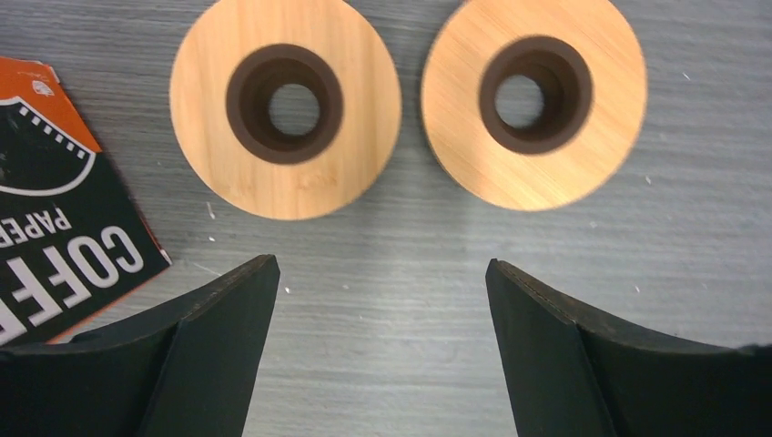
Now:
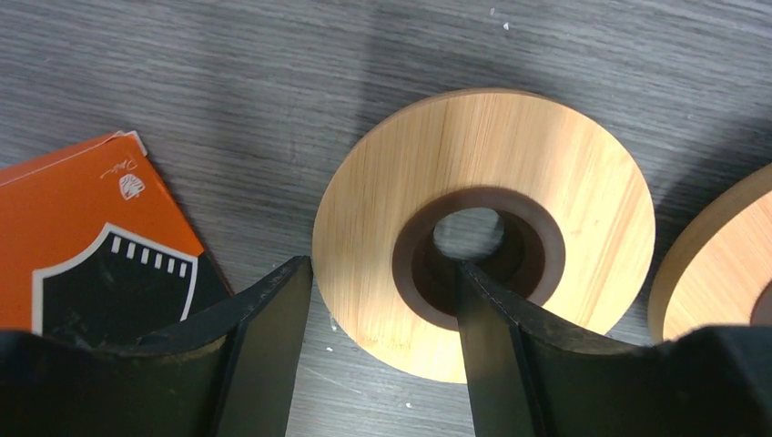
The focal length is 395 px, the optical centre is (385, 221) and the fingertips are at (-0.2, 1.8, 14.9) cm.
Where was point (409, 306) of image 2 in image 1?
[246, 148]
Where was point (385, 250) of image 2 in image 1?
[220, 103]
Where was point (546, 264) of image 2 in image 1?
[330, 99]
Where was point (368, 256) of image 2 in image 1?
[210, 111]
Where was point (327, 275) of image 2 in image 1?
[184, 133]
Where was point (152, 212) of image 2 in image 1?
[58, 110]
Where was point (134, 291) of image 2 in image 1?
[35, 143]
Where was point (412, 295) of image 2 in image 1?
[246, 137]
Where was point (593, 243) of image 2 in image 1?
[355, 75]
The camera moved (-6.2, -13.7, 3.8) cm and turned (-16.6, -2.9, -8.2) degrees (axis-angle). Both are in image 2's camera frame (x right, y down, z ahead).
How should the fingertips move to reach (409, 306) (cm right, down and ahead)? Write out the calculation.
Same point in image 1: (246, 148)
Lens distortion: small
With the camera's turn undone = (246, 148) rotated by (16.6, 2.9, 8.2) degrees = (276, 1)
Shift in y = 1 - 306 = -305 px
Pixels from centre = 1 - 221 = -220 px
Depth = (focal length · move down - pixels from centre · move ahead) / shift = (395 · (-13.7) - (-220) · 3.8) / (-305) = (-5411.5 - (-836)) / (-305) = -4575.5 / (-305) = 15.0 cm
Right of the camera = (x - centre x) · depth / focal length = (409 - 385) · 15.0 / 395 = 0.9 cm
Down from the camera = (y - centre y) · depth / focal length = (306 - 221) · 15.0 / 395 = 3.2 cm
Offset = (right, down, depth) - fingertips = (0.9, 3.2, 15.0) - (-0.2, 1.8, 14.9) = (1.1, 1.4, 0.1) cm
Between the fingers? yes
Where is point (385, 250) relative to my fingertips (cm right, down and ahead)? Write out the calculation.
Same point in image 1: (220, 103)
Lens distortion: small
With the camera's turn undone = (220, 103) rotated by (16.6, 2.9, 8.2) degrees = (250, -59)
Shift in y = -59 - 250 = -309 px
Pixels from centre = -59 - 221 = -280 px
Depth = (focal length · move down - pixels from centre · move ahead) / shift = (395 · (-13.7) - (-280) · 3.8) / (-309) = (-5411.5 - (-1064)) / (-309) = -4347.5 / (-309) = 14.1 cm
Right of the camera = (x - centre x) · depth / focal length = (385 - 385) · 14.1 / 395 = 0.0 cm
Down from the camera = (y - centre y) · depth / focal length = (250 - 221) · 14.1 / 395 = 1.0 cm
Offset = (right, down, depth) - fingertips = (0.0, 1.0, 14.1) - (-0.2, 1.8, 14.9) = (0.2, -0.8, -0.8) cm
Between the fingers? maybe
